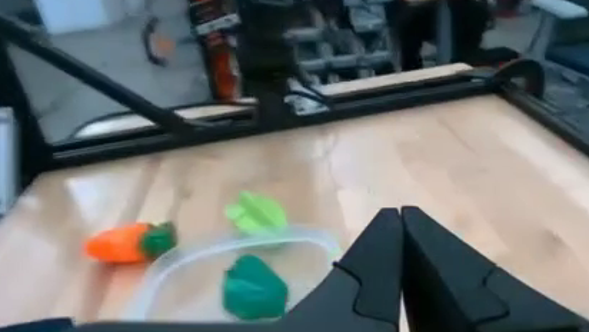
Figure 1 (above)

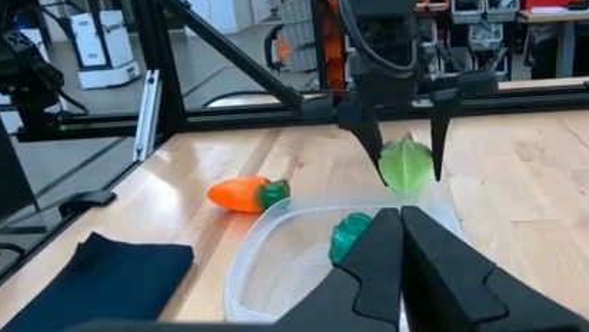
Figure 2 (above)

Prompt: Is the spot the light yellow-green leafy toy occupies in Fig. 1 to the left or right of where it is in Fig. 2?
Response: Left

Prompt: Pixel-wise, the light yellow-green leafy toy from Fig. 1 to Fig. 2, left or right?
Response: Right

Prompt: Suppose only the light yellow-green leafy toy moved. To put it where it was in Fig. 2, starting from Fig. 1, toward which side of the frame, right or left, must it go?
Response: Right

